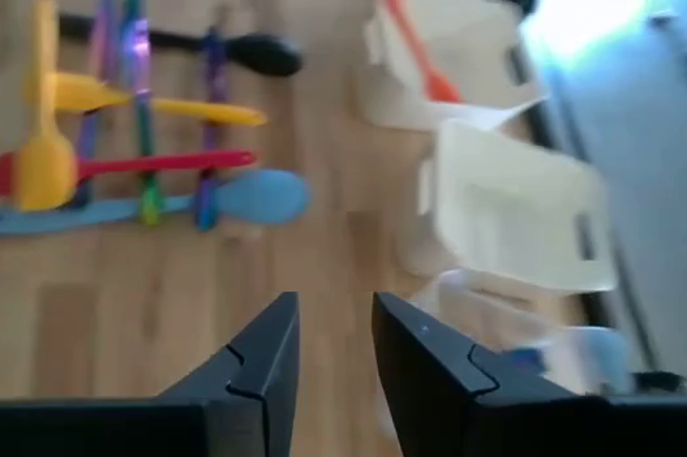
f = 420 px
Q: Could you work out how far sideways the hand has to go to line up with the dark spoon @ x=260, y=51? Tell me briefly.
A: 5.5cm left to line up with the dark spoon @ x=260, y=51.
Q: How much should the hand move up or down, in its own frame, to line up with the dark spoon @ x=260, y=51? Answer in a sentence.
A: The up/down offset of the dark spoon @ x=260, y=51 from the tool axis, in the gripper frame, is 8.1cm up.
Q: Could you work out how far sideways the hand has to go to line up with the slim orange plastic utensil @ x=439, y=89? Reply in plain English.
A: 14.4cm right to line up with the slim orange plastic utensil @ x=439, y=89.
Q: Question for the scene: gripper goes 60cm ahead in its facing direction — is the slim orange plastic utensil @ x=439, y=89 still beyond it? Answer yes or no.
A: No
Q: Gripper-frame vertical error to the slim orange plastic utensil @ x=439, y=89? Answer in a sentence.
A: The up/down offset of the slim orange plastic utensil @ x=439, y=89 from the tool axis, in the tool frame, is 4.2cm up.
